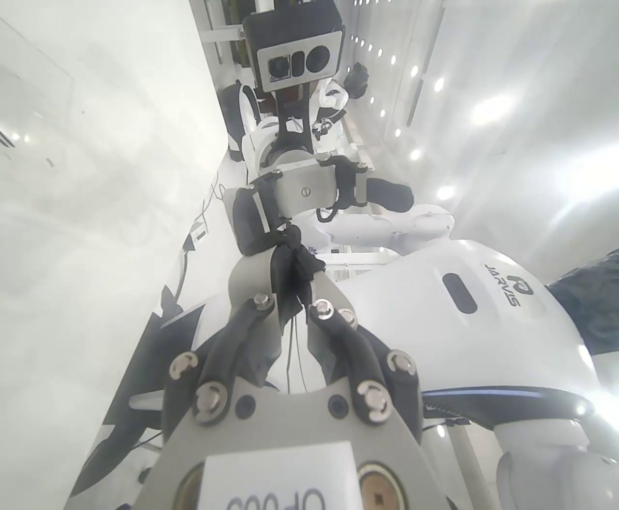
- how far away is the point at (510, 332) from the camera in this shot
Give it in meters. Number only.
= 0.285
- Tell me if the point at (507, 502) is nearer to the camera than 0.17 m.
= no
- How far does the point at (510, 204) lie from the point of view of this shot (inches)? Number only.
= 135.6
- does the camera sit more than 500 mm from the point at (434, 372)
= no
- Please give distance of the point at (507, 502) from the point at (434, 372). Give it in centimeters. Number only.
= 16.3
